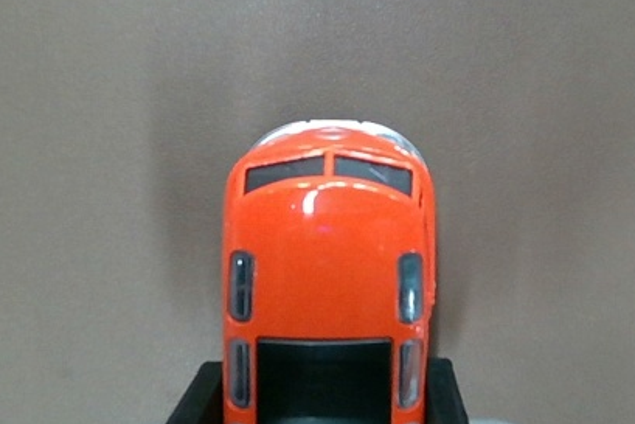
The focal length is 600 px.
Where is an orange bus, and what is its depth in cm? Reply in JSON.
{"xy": [331, 204], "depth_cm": 11.4}
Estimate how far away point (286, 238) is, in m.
0.114
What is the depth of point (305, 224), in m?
0.114
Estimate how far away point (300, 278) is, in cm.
11.4
